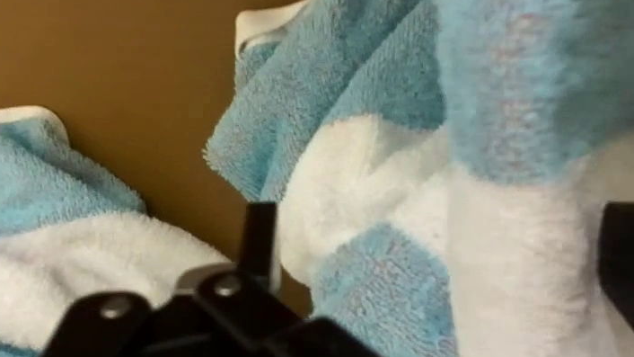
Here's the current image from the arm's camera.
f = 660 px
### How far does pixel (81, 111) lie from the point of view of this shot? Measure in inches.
13.4 inches.

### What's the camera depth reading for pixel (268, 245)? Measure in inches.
5.4 inches.

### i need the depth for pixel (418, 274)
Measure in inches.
8.2 inches.

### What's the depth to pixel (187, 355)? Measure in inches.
4.5 inches.

